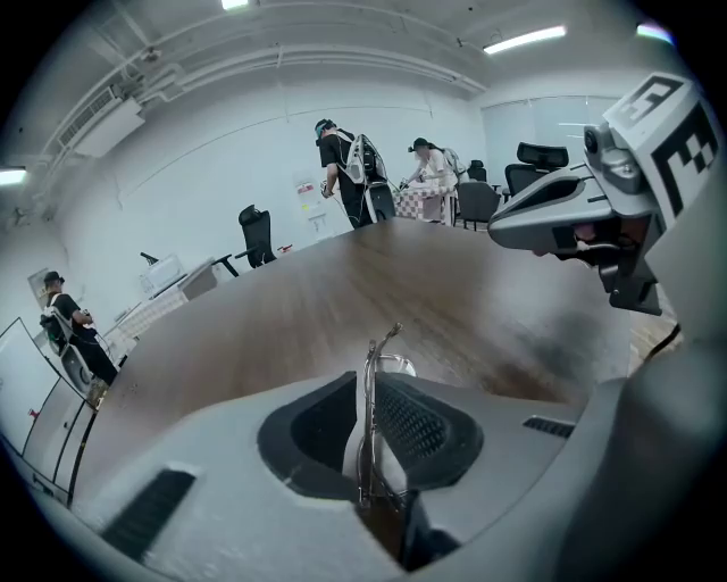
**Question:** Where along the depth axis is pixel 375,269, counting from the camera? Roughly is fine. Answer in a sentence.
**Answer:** The camera is separated from pixel 375,269 by 0.35 metres.

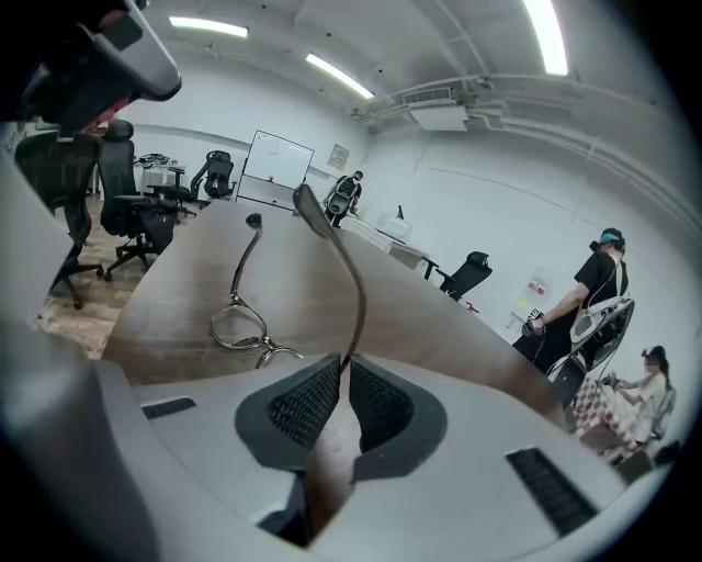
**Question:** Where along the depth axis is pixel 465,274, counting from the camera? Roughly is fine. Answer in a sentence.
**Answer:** The camera is separated from pixel 465,274 by 1.56 metres.

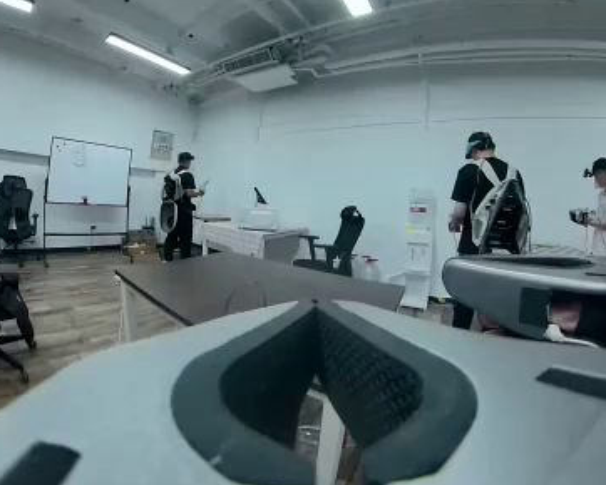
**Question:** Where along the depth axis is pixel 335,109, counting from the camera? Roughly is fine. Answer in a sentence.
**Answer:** The camera is separated from pixel 335,109 by 3.10 metres.

